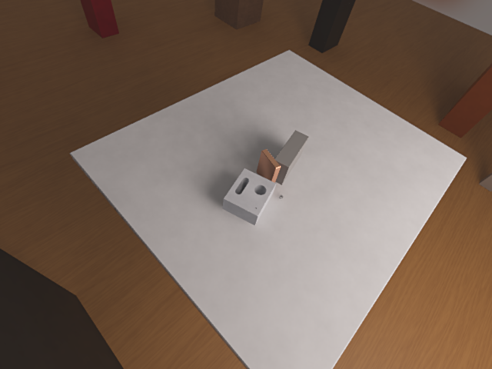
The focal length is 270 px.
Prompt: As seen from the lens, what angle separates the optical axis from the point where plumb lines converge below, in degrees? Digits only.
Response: 36

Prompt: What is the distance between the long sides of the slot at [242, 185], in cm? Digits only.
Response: 1.6

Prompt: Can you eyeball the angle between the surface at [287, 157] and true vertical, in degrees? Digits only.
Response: 89

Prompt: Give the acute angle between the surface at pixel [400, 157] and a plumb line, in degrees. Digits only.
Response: 90

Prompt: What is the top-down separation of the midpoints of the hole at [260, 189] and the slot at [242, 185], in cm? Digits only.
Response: 4.3

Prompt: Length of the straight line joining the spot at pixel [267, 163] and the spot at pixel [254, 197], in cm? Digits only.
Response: 9.3

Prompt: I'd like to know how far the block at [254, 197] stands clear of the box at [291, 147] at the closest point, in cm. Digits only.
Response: 3.8

